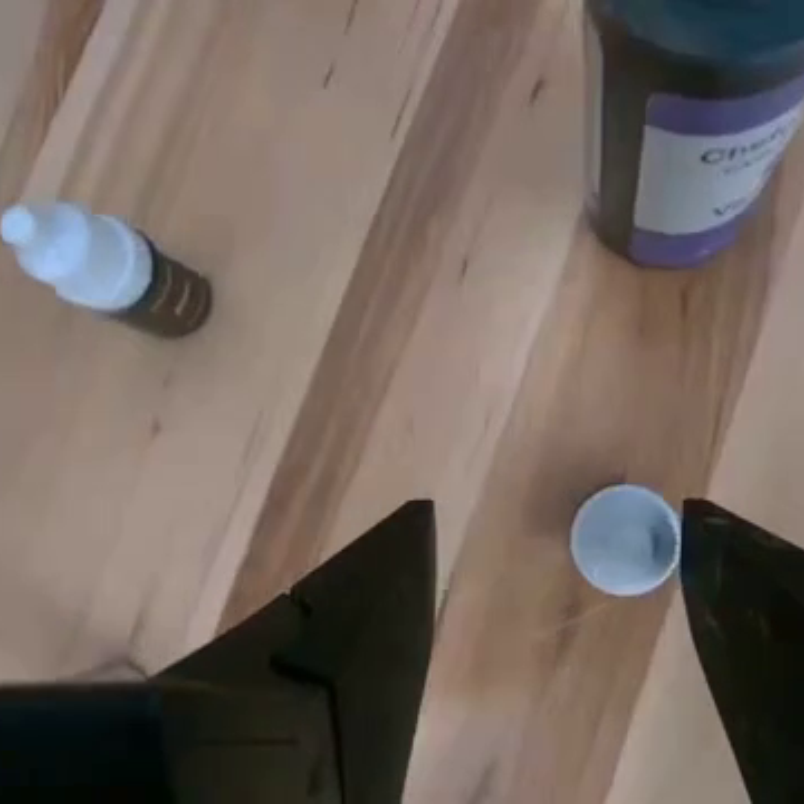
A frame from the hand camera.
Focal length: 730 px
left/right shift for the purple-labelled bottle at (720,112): Right 0.018 m
